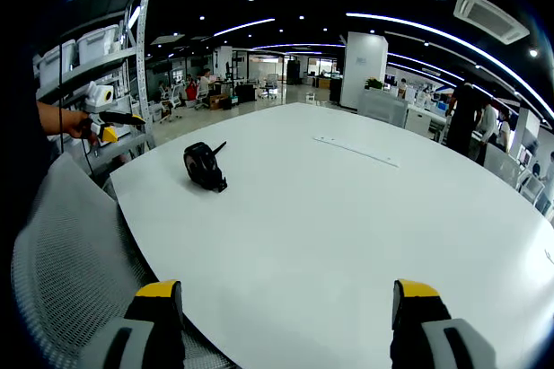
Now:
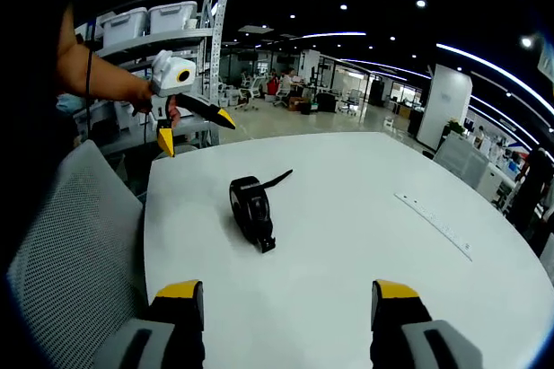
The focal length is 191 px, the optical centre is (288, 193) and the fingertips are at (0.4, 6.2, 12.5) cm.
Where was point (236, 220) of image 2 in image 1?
[193, 180]
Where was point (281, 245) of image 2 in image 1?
[231, 185]
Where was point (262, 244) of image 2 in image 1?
[217, 187]
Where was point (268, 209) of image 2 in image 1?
[216, 162]
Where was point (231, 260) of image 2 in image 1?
[195, 204]
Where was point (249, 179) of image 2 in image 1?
[198, 143]
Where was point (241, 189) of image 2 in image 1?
[193, 150]
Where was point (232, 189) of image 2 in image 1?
[186, 155]
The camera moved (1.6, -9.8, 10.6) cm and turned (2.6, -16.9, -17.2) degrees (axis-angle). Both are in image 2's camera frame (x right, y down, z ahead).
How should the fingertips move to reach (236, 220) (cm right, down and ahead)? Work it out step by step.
Same point in image 1: (193, 180)
Lens distortion: too large to triangulate
Estimated depth: about 31.5 cm
Right of the camera: about -8.8 cm
Down from the camera: about 4.5 cm
From the fingertips = (right, down, depth) - fingertips = (-8.8, 4.5, 31.5) - (0.4, 6.2, 12.5) = (-9.2, -1.7, 19.0) cm
Between the fingers? no
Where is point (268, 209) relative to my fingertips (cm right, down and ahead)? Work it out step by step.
Same point in image 1: (216, 162)
Lens distortion: too large to triangulate
Estimated depth: about 27.8 cm
Right of the camera = (x - centre x) * depth / focal length = (268 - 288) * 27.8 / 191 = -2.9 cm
Down from the camera = (y - centre y) * depth / focal length = (209 - 193) * 27.8 / 191 = 2.3 cm
From the fingertips = (right, down, depth) - fingertips = (-2.9, 2.3, 27.8) - (0.4, 6.2, 12.5) = (-3.3, -3.9, 15.3) cm
Between the fingers? no
